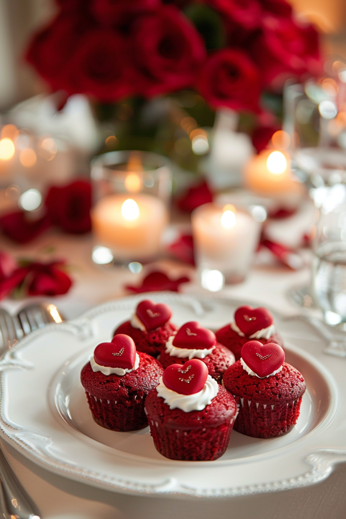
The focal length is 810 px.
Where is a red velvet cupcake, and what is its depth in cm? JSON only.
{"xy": [190, 413], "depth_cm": 49.4}
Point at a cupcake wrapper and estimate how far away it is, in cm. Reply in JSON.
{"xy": [190, 441], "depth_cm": 49.2}
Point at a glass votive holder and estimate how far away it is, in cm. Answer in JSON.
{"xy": [129, 205], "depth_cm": 74.6}
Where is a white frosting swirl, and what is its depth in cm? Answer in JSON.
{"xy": [189, 399], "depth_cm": 49.3}
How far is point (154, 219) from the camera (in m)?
0.744
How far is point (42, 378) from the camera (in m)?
0.543
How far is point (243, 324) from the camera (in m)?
0.566
